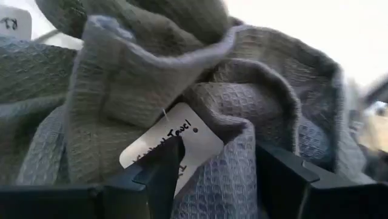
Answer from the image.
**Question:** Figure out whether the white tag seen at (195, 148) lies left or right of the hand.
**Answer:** left

